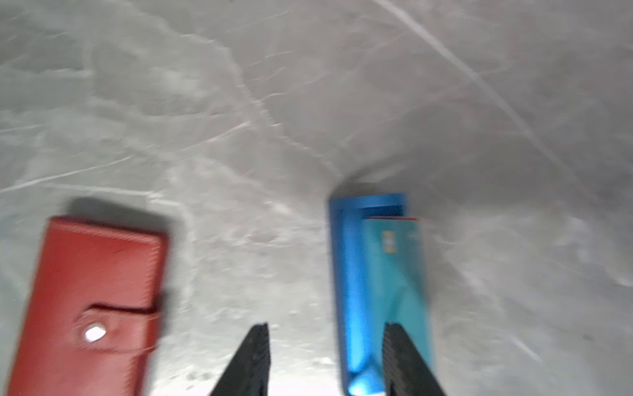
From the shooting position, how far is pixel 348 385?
0.674ft

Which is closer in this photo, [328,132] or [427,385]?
[427,385]

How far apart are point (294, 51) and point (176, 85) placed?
0.277ft

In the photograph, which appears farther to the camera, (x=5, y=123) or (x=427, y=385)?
(x=5, y=123)

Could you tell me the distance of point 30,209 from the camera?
226 mm

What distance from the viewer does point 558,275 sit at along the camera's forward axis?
0.209 m

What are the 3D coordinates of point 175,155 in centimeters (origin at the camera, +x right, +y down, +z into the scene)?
(-9.4, -2.8, 22.1)

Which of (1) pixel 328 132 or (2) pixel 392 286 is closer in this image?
(2) pixel 392 286

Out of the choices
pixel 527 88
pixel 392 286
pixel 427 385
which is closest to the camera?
pixel 427 385

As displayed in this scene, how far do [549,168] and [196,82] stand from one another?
0.241 meters

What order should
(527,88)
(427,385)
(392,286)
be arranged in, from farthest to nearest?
(527,88) → (392,286) → (427,385)

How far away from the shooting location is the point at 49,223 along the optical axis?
0.674 ft

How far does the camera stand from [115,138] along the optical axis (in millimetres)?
223

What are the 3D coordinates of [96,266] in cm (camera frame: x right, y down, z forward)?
(-13.1, 3.6, 20.6)

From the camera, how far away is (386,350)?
0.302 ft

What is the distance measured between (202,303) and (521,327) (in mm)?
199

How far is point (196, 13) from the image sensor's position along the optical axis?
220mm

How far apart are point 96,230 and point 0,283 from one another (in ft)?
0.268

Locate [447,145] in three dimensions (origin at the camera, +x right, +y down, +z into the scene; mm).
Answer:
(86, -34, 212)

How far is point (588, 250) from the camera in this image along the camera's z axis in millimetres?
208

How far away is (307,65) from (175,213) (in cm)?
12.8

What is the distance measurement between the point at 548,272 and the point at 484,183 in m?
0.064

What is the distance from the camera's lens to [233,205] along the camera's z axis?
0.719 feet
